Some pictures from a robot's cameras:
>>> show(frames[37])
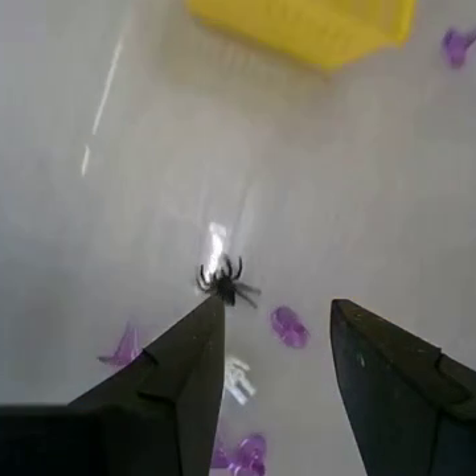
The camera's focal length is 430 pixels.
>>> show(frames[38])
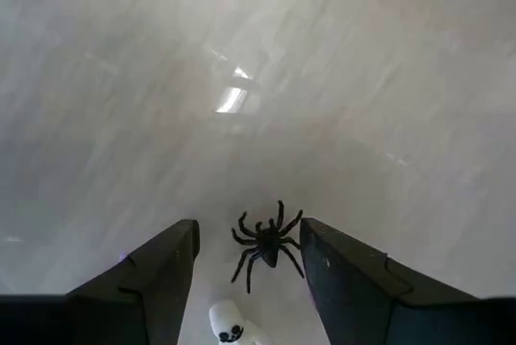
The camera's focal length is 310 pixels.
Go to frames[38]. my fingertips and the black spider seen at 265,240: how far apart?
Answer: 1.1 cm
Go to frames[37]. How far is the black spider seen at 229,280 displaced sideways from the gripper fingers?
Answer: 1.6 cm left
